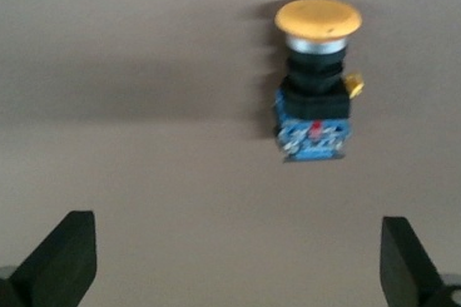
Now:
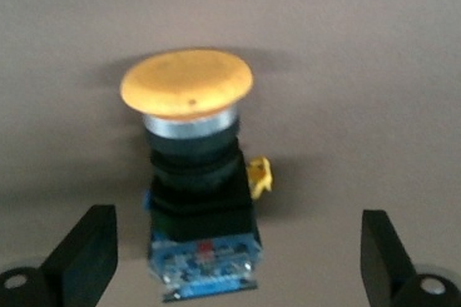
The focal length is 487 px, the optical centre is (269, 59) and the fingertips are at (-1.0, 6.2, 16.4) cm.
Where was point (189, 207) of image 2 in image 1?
[309, 99]
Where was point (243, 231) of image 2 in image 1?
[343, 117]
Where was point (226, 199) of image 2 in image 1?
[333, 96]
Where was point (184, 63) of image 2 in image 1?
[313, 6]
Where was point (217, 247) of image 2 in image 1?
[324, 127]
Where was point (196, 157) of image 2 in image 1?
[319, 67]
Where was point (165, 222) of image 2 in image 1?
[292, 107]
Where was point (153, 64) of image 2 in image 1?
[295, 5]
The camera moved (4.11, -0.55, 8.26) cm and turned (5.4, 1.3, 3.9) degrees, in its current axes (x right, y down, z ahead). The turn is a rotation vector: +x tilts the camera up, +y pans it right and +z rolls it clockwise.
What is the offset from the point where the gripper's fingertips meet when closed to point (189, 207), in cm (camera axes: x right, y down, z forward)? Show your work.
In image 1: (309, 99)
Lens distortion: small
Without the rotation = (309, 99) rotated by (-5.4, -1.3, -3.9) degrees = (303, 143)
Disparity in x = 303 - 189 = 114 px
Pixels from centre = 303 - 269 = 34 px
Depth = (focal length · move right - pixels from centre · move ahead) / disparity = (487 · 4.11 - 34 · 8.26) / 114 = (2001.57 - 280.84) / 114 = 1720.73 / 114 = 15.1 cm
Right of the camera = (x - centre x) · depth / focal length = (189 - 269) · 15.1 / 487 = -2.5 cm
Down from the camera = (y - centre y) · depth / focal length = (207 - 59) · 15.1 / 487 = 4.6 cm
From the fingertips = (right, down, depth) - fingertips = (-2.5, 4.6, 15.1) - (-1.0, 6.2, 16.4) = (-1.5, -1.6, -1.3) cm
Would closing now pinch that exact spot? maybe
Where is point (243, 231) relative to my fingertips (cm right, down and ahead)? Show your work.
In image 1: (343, 117)
Lens distortion: small
Without the rotation = (343, 117) rotated by (-5.4, -1.3, -3.9) degrees = (338, 159)
Disparity in x = 338 - 243 = 95 px
Pixels from centre = 338 - 269 = 69 px
Depth = (focal length · move right - pixels from centre · move ahead) / disparity = (487 · 4.11 - 69 · 8.26) / 95 = (2001.57 - 569.94) / 95 = 1431.63 / 95 = 15.1 cm
Right of the camera = (x - centre x) · depth / focal length = (243 - 269) · 15.1 / 487 = -0.8 cm
Down from the camera = (y - centre y) · depth / focal length = (231 - 59) · 15.1 / 487 = 5.3 cm
From the fingertips = (right, down, depth) - fingertips = (-0.8, 5.3, 15.1) - (-1.0, 6.2, 16.4) = (0.2, -0.9, -1.3) cm
Would closing now pinch that exact spot? yes
